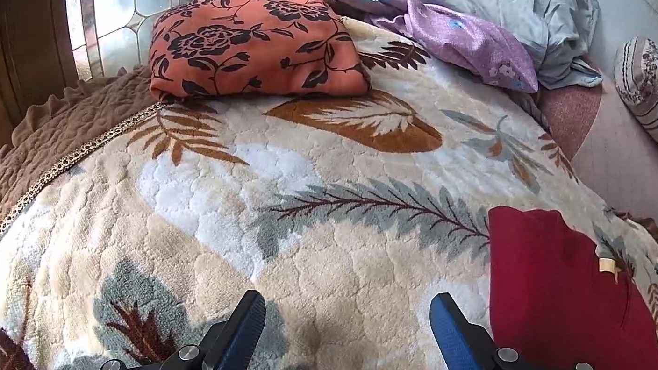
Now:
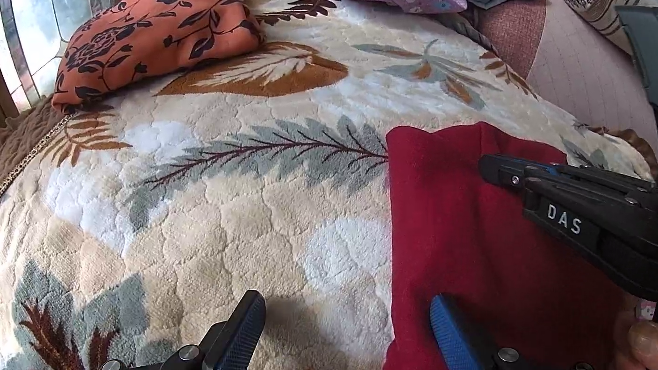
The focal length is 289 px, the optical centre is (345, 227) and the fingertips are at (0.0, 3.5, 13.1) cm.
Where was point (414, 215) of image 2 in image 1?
[511, 288]
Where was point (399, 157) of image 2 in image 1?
[501, 235]
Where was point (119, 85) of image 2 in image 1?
[228, 92]
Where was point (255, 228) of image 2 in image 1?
[382, 278]
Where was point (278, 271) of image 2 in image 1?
[399, 316]
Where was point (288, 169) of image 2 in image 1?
[405, 230]
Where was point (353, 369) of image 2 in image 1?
out of view
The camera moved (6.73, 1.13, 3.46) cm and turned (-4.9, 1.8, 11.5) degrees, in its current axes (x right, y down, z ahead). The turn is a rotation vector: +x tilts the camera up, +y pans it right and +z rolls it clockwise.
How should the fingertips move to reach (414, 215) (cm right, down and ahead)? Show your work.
Same point in image 1: (511, 288)
Lens distortion: too large to triangulate
Estimated depth ≈ 13.9 cm
Right of the camera = (x - centre x) * depth / focal length = (414 - 345) * 13.9 / 289 = 3.3 cm
Down from the camera = (y - centre y) * depth / focal length = (215 - 227) * 13.9 / 289 = -0.6 cm
Offset = (right, down, depth) - fingertips = (3.3, -0.6, 13.9) - (0.0, 3.5, 13.1) = (3.3, -4.1, 0.8) cm
Would closing now pinch that exact spot? no
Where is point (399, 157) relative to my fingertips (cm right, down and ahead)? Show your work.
Same point in image 1: (501, 235)
Lens distortion: too large to triangulate
Estimated depth ≈ 15.7 cm
Right of the camera ≈ 3.0 cm
Down from the camera ≈ -4.0 cm
Offset = (right, down, depth) - fingertips = (3.0, -4.0, 15.7) - (0.0, 3.5, 13.1) = (3.0, -7.5, 2.6) cm
Would closing now pinch that exact spot? no
